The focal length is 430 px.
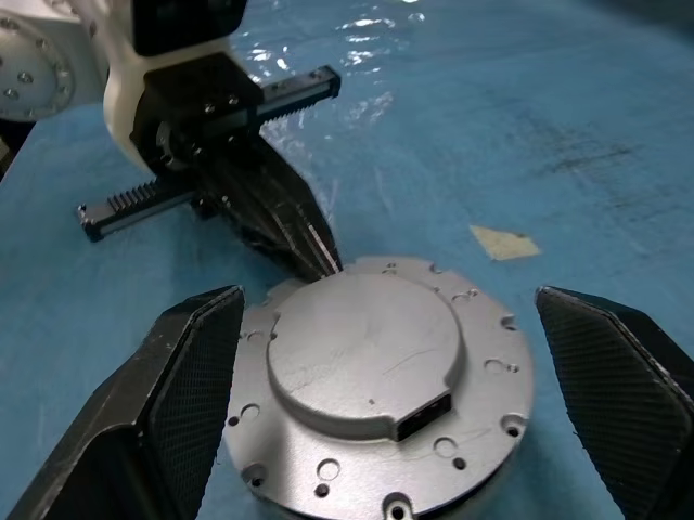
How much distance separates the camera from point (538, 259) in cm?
20.5

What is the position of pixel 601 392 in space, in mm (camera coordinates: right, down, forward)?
(47, 23, 78)

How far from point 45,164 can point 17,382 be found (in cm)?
17.6

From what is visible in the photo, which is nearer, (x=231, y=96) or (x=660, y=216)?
(x=231, y=96)

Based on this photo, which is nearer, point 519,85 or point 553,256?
point 553,256

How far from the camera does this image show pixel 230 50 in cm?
17.8

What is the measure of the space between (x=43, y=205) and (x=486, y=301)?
0.839 ft

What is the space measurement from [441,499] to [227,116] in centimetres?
14.5

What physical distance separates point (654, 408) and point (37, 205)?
302mm

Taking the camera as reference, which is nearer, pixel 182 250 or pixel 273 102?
pixel 273 102

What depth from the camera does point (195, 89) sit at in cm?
16.3

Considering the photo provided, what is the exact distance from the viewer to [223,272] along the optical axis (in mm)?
209

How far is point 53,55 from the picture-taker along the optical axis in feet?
0.65

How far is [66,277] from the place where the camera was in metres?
0.21

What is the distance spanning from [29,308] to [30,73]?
0.11 m

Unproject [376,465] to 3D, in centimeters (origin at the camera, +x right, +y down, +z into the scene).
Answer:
(0.8, 4.8, 10.2)

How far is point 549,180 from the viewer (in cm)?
24.4

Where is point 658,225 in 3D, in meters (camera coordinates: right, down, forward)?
(0.158, -0.020, 0.214)

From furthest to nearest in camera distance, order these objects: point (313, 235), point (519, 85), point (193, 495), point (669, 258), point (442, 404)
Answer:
point (519, 85)
point (669, 258)
point (313, 235)
point (442, 404)
point (193, 495)

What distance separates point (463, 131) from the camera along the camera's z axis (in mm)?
285

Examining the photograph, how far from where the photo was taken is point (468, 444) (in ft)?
0.34

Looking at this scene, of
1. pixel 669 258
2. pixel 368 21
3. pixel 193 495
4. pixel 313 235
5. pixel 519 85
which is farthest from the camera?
pixel 368 21

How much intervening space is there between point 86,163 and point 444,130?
238 mm
